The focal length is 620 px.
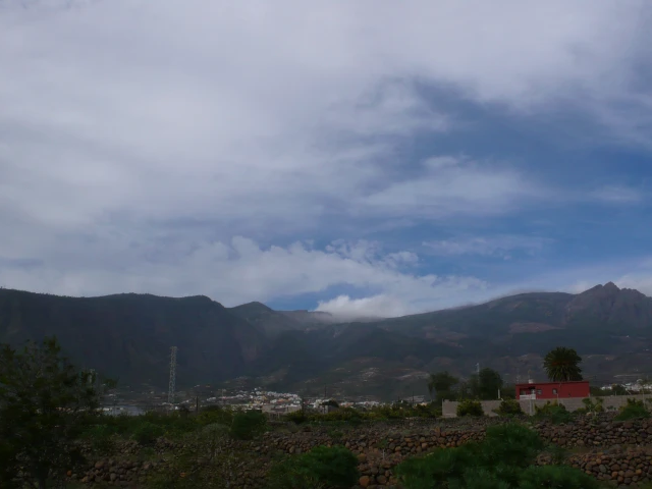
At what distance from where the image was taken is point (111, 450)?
1881cm

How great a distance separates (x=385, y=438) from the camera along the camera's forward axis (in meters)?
25.3

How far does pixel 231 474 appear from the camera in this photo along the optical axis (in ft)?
46.4

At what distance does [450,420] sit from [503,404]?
24.7ft

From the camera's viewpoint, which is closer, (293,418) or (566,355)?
(293,418)

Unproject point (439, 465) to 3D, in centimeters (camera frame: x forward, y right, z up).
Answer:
(1261, 235, -455)

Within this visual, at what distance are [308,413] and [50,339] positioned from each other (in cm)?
3443

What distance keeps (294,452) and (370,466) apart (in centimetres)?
636

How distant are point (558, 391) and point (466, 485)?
43901 mm

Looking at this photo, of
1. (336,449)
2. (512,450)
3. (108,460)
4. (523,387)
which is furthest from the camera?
(523,387)

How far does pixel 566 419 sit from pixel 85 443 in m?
20.5

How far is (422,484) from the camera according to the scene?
39.9 ft

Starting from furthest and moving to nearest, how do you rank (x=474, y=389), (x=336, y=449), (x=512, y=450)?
(x=474, y=389) → (x=336, y=449) → (x=512, y=450)

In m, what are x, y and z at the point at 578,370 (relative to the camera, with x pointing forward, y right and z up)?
(58.73, 24.57, -12.27)

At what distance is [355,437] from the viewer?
2655cm

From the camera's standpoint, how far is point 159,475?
1534 centimetres

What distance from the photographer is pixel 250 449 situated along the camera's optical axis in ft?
69.1

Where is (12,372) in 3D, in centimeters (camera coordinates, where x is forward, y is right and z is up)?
(1510, -735, -302)

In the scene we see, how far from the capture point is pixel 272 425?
1434 inches

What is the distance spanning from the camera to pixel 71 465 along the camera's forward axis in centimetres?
1544

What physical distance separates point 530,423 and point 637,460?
30.8 feet

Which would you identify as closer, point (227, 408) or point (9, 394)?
point (9, 394)

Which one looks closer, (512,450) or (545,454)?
(512,450)
